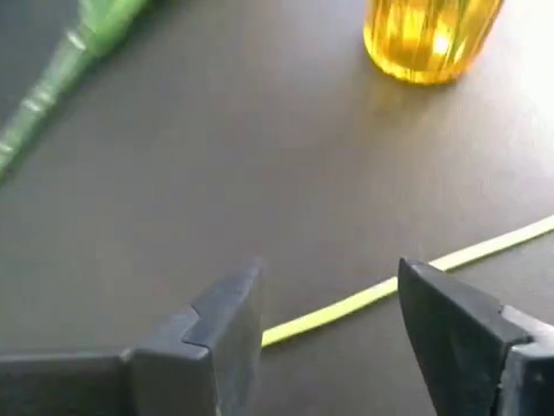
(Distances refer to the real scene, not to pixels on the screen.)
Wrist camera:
> Give an estimate of the distance between the spot at (197, 309) and the spot at (126, 151). No need to be exact.
around 131 mm
> If you stretched a string from the spot at (199, 195) straight to the spot at (232, 316), how long would it be? No need to be exact.
around 105 mm
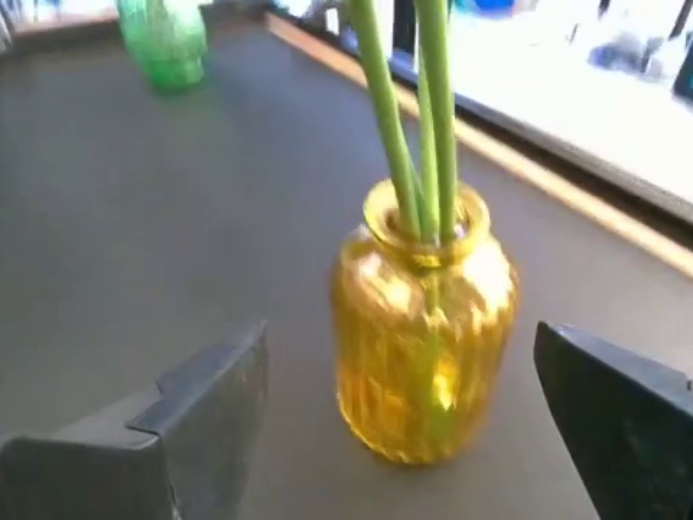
> Give an estimate of the distance between the spot at (328, 318) and the spot at (140, 357). No need to be exact.
around 85 mm
> If you stretched a string from the spot at (474, 237) straight to the spot at (608, 364), how long would it be? No need to be exact.
around 56 mm
